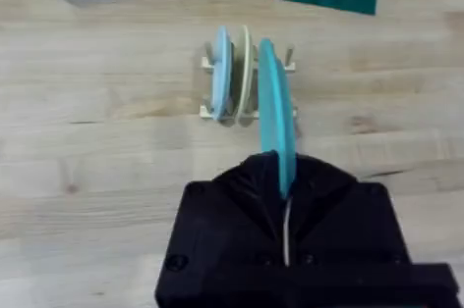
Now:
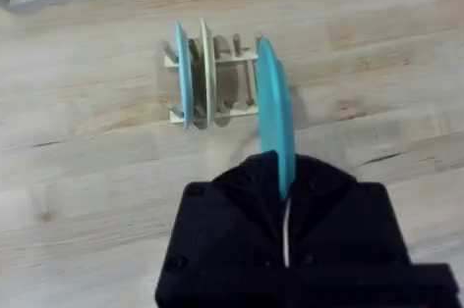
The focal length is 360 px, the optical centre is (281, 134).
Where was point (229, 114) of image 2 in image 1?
[253, 115]
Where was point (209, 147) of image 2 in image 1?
[231, 144]
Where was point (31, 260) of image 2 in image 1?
[52, 228]
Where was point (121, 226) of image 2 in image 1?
[140, 206]
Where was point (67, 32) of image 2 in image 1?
[118, 27]
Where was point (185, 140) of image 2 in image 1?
[210, 135]
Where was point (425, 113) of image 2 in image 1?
[430, 137]
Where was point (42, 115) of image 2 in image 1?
[84, 96]
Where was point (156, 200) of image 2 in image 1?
[176, 186]
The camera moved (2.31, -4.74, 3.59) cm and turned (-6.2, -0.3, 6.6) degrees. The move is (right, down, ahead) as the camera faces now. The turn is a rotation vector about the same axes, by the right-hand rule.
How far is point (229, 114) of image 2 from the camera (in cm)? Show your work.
Match in image 1: (253, 115)
Lens distortion: small
With the camera's turn undone = (253, 115) rotated by (6.2, 0.3, -6.6) degrees = (250, 79)
Disparity in y = 79 − 114 = -35 px
Pixels from centre = 79 − 134 = -55 px
Depth = (focal length × move down − pixels from centre × move ahead) / disparity = (360 × (-4.74) − (-55) × 3.59) / (-35) = (-1706.4 − (-197.45)) / (-35) = -1508.95 / (-35) = 43.1 cm
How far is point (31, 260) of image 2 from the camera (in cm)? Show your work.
Match in image 1: (52, 228)
Lens distortion: small
With the camera's turn undone = (52, 228) rotated by (6.2, 0.3, -6.6) degrees = (70, 212)
Disparity in y = 212 − 260 = -48 px
Pixels from centre = 212 − 134 = 78 px
Depth = (focal length × move down − pixels from centre × move ahead) / disparity = (360 × (-4.74) − 78 × 3.59) / (-48) = (-1706.4 − 280.02) / (-48) = -1986.42 / (-48) = 41.4 cm
